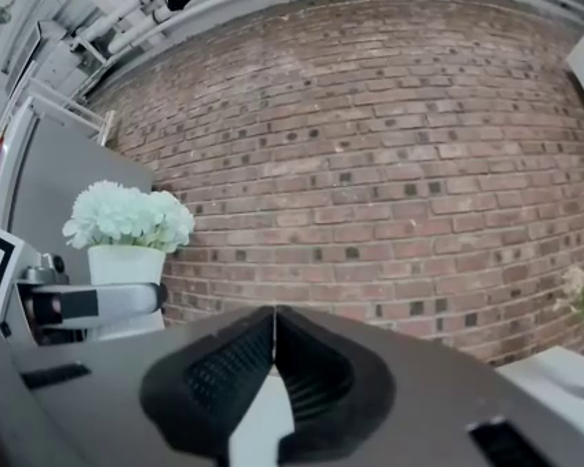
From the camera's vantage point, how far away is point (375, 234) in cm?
60.8

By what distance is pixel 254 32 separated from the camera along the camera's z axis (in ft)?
2.57

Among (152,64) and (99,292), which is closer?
(99,292)

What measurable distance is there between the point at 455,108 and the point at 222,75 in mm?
1025

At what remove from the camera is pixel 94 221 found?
129 mm

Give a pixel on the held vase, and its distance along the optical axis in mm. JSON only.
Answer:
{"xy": [127, 263], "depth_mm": 146}

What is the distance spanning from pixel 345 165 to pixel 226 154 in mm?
453

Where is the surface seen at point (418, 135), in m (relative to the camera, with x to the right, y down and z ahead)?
(0.427, -0.309, 0.589)

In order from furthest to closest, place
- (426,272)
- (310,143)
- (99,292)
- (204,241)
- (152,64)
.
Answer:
(152,64), (204,241), (310,143), (426,272), (99,292)

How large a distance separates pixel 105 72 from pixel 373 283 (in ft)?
8.12

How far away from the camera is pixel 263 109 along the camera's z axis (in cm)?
72.5

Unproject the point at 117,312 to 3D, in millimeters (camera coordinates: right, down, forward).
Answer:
(-126, 64, 124)

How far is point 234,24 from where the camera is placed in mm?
832

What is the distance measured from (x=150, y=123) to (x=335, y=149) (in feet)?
3.28

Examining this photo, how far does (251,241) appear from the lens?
0.70 m

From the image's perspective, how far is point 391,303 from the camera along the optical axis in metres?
0.58

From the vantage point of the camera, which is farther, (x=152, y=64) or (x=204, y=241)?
(x=152, y=64)

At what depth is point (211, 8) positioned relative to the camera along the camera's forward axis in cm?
77.8
